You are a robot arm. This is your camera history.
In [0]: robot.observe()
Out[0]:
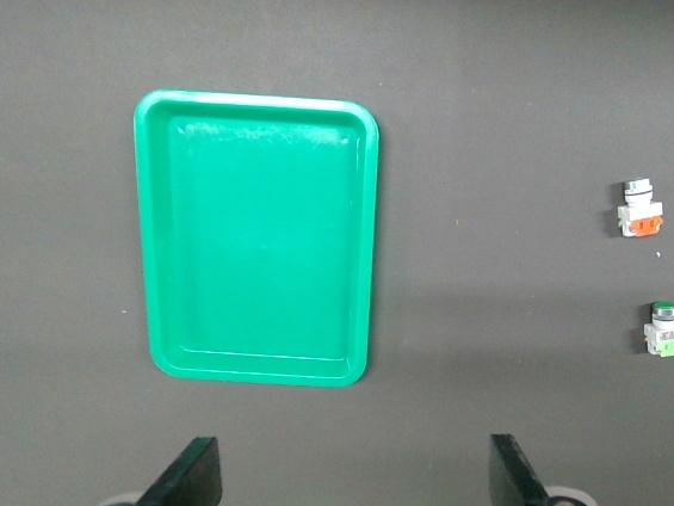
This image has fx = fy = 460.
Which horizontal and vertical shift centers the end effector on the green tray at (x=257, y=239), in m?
left by 0.143 m, up by 0.090 m
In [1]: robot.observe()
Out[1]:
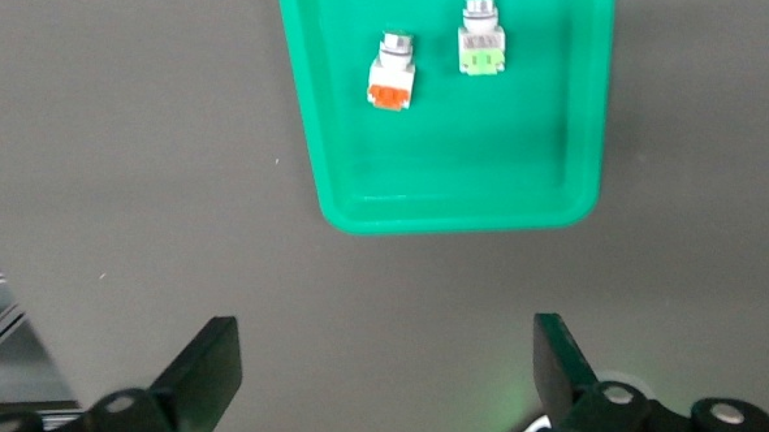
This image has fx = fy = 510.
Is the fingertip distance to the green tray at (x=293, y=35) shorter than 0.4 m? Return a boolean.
true
